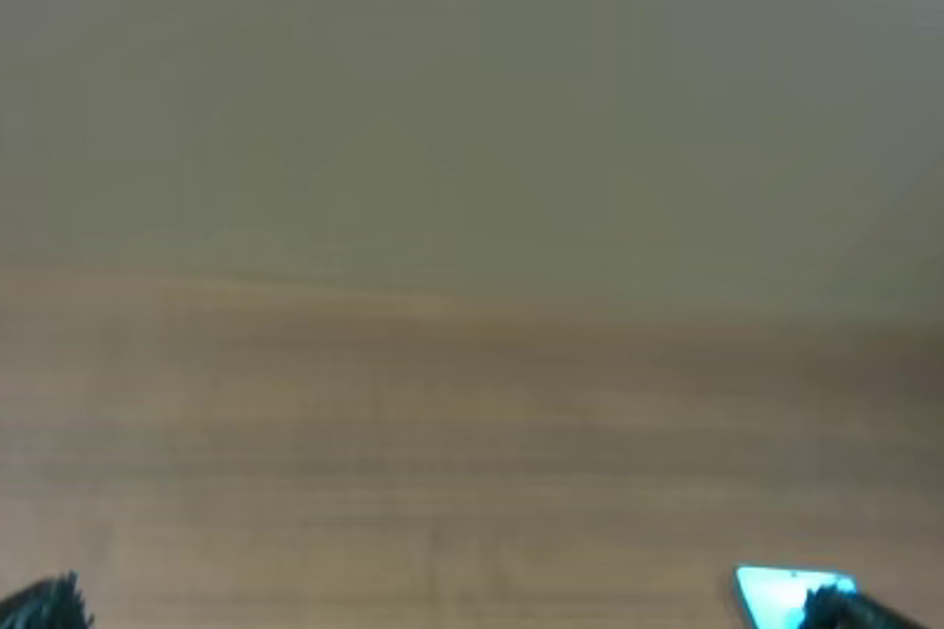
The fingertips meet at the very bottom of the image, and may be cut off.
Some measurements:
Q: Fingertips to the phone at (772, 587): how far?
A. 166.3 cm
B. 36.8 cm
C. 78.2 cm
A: B.
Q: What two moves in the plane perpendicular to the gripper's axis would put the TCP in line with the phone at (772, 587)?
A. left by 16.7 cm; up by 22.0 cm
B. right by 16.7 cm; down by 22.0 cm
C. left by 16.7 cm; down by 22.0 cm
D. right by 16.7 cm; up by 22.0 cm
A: B.
